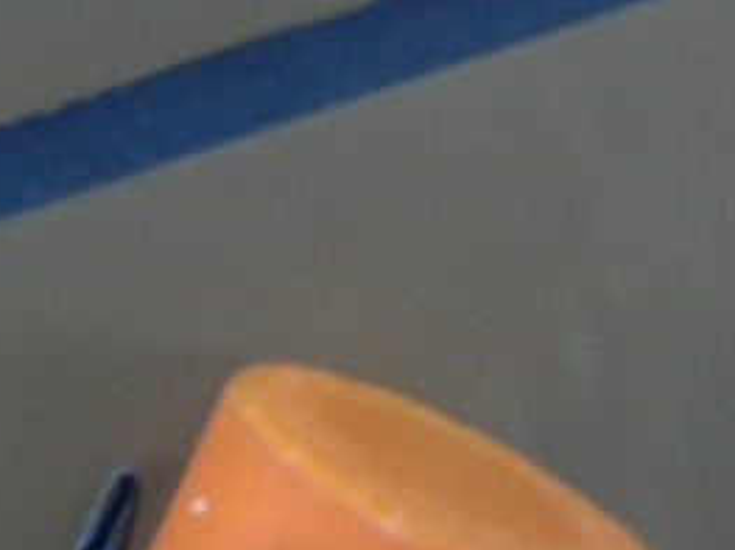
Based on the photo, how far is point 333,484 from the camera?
0.392ft

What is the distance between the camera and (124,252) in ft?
0.474

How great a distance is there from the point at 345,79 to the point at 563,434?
4.9cm

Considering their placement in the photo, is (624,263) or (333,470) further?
(624,263)

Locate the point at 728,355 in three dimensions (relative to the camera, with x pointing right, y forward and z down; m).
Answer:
(0.041, 0.158, 0.009)

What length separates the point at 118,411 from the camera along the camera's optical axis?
0.148 metres

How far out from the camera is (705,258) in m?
0.155

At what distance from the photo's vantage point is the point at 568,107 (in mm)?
149

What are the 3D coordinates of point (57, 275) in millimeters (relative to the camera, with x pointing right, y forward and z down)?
(-35, 144, 0)

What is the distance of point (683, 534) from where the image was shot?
0.161 m

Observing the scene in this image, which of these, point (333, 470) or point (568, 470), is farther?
point (568, 470)

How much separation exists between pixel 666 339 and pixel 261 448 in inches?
2.18

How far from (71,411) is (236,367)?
0.065ft

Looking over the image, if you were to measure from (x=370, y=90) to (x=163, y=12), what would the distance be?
0.024 meters

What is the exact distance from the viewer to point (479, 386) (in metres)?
0.154

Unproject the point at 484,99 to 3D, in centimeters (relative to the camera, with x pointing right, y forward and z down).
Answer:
(1.3, 14.7, -2.0)

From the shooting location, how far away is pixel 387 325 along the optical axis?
0.151 meters

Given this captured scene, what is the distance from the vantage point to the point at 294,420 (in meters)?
0.130

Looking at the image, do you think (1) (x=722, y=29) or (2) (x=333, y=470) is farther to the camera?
(1) (x=722, y=29)

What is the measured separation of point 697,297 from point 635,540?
0.098 feet
